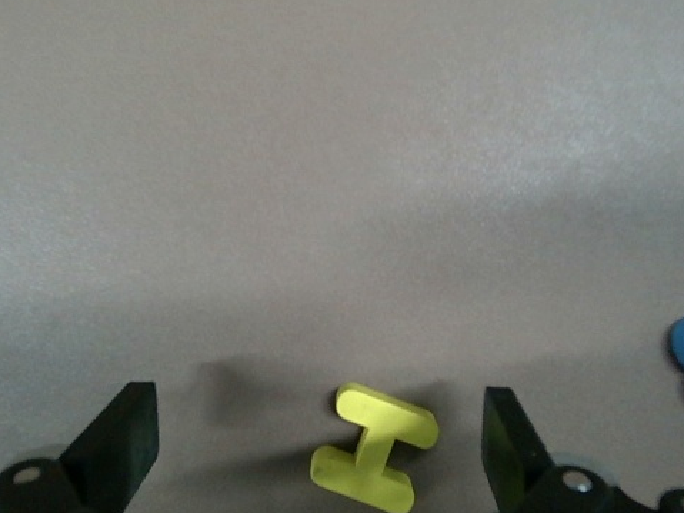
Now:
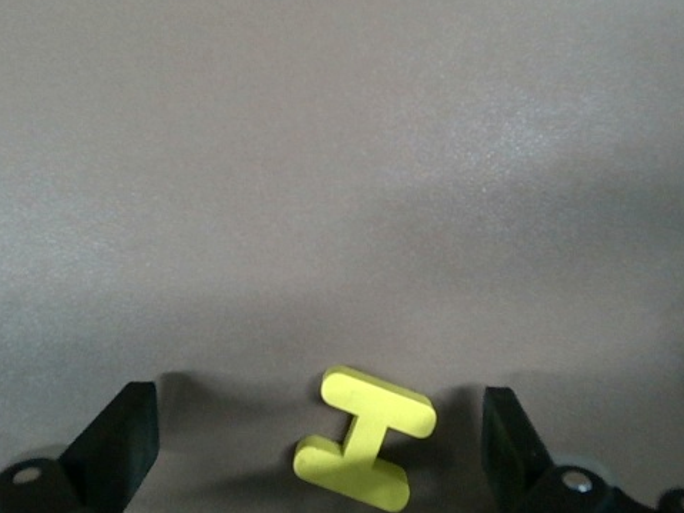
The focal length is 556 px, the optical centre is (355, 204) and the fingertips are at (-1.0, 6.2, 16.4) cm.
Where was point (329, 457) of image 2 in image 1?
[342, 466]
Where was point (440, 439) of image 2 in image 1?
[439, 446]
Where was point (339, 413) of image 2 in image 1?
[351, 425]
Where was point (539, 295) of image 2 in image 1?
[531, 320]
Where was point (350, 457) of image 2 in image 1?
[361, 466]
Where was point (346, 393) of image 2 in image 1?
[358, 408]
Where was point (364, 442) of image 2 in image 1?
[374, 452]
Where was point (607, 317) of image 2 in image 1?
[591, 340]
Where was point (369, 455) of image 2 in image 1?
[378, 464]
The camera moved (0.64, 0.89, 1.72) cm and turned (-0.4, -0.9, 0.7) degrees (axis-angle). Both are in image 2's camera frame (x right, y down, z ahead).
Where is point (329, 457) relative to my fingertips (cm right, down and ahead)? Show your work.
Same point in image 1: (342, 466)
Lens distortion: small
With the camera's turn undone = (342, 466) rotated by (0.4, 0.9, -0.7) degrees = (354, 461)
Parallax in x = 354 - 329 = 25 px
Pixels from centre = 354 - 355 = -1 px
Depth = (focal length * move right - pixels from centre * move ahead) / parallax = (556 * 0.64 - (-1) * 1.72) / 25 = (355.84 - (-1.72)) / 25 = 357.56 / 25 = 14.3 cm
Right of the camera = (x - centre x) * depth / focal length = (329 - 355) * 14.3 / 556 = -0.7 cm
Down from the camera = (y - centre y) * depth / focal length = (457 - 204) * 14.3 / 556 = 6.5 cm
From the fingertips = (right, down, depth) - fingertips = (-0.7, 6.5, 14.3) - (-1.0, 6.2, 16.4) = (0.3, 0.3, -2.1) cm
Would closing now pinch that exact spot? yes
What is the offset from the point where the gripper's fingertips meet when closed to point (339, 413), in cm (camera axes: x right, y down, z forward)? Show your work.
Same point in image 1: (351, 425)
Lens distortion: small
With the camera's turn undone = (351, 425) rotated by (0.4, 0.9, -0.7) degrees = (362, 421)
Parallax in x = 362 - 339 = 23 px
Pixels from centre = 362 - 355 = 7 px
Depth = (focal length * move right - pixels from centre * move ahead) / parallax = (556 * 0.64 - 7 * 1.72) / 23 = (355.84 - 12.04) / 23 = 343.8 / 23 = 14.9 cm
Right of the camera = (x - centre x) * depth / focal length = (339 - 355) * 14.9 / 556 = -0.4 cm
Down from the camera = (y - centre y) * depth / focal length = (413 - 204) * 14.9 / 556 = 5.6 cm
From the fingertips = (right, down, depth) - fingertips = (-0.4, 5.6, 14.9) - (-1.0, 6.2, 16.4) = (0.6, -0.6, -1.5) cm
Would closing now pinch that exact spot? yes
